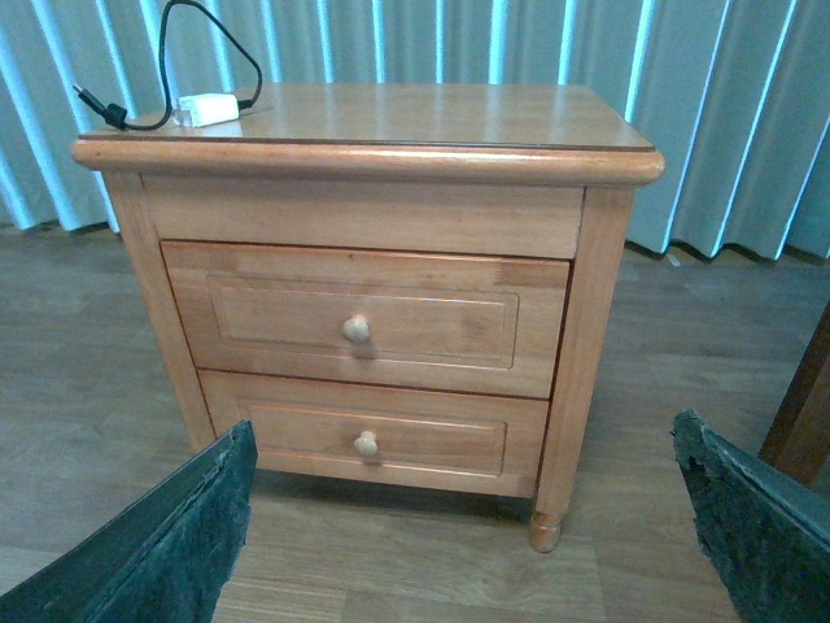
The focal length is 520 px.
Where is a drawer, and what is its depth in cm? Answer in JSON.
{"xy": [427, 318], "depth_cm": 47.4}
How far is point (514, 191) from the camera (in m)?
0.402
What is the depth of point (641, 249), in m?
1.381
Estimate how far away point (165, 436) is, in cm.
80.2
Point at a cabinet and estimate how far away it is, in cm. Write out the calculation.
Position in the image: (571, 390)
Opposite edges: (109, 191), (604, 332)
Span in the image = sqrt((604 - 109)**2 + (332 - 191)**2) = 515 px
Actual span ~ 45.6 cm
Distance = focal length * actual span / span in the image = 520 * 45.6 / 515 = 46.0 cm
